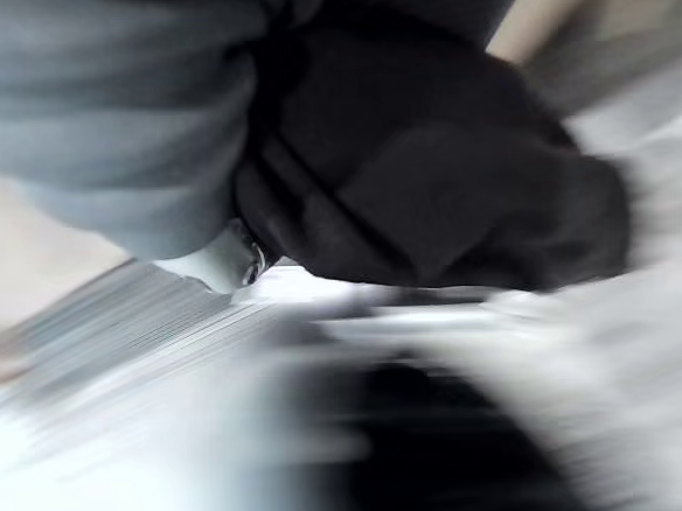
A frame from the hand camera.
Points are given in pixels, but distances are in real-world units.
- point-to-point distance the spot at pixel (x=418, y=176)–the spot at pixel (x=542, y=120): 3.8 cm
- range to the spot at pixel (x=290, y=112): 9.0 cm
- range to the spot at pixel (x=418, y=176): 8.9 cm
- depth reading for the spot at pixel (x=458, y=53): 9.1 cm
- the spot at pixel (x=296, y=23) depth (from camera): 8.3 cm
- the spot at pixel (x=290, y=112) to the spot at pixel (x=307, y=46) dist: 1.7 cm
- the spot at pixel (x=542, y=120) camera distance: 9.6 cm
